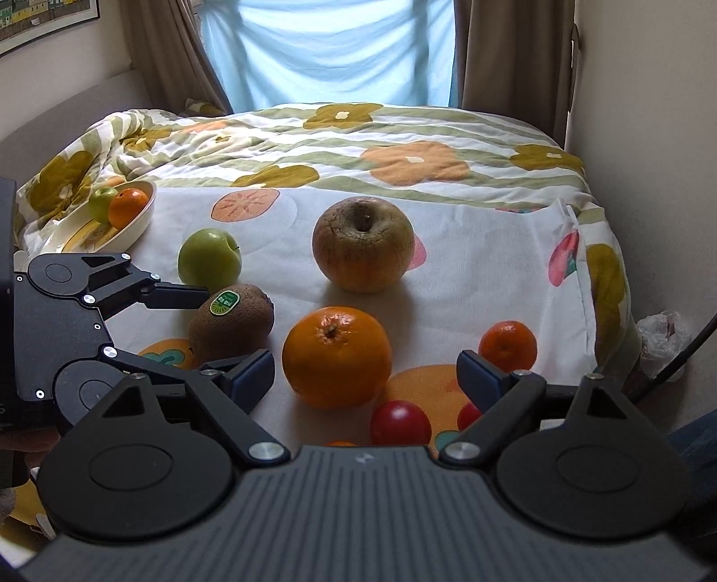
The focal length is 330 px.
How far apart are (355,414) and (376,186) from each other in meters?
0.629

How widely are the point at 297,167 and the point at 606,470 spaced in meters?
0.882

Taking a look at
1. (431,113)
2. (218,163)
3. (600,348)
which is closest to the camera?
(600,348)

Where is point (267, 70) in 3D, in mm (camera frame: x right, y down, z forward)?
(-490, -1059, 1442)

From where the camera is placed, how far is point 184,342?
22.7 centimetres

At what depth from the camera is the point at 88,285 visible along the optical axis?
142 millimetres

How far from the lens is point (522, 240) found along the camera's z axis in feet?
0.956

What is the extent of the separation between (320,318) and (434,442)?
0.311 feet

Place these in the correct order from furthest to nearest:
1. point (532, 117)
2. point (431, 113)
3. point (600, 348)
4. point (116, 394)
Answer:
point (532, 117)
point (431, 113)
point (600, 348)
point (116, 394)

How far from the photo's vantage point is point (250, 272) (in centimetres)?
28.1

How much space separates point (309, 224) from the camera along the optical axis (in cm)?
33.0

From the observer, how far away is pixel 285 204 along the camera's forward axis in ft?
1.193

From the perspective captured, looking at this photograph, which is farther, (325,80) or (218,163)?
(325,80)

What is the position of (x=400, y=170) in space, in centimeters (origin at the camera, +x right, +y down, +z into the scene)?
(9.4, -25.8, 79.4)

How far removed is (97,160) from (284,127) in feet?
2.413

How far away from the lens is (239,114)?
131.2cm

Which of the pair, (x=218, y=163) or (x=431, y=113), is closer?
(x=218, y=163)

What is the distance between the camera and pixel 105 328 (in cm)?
12.9

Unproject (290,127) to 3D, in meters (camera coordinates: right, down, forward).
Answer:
(-0.267, -0.546, 1.128)

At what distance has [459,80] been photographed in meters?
1.256

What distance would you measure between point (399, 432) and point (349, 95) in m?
1.635

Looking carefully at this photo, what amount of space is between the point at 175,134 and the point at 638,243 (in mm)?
1644
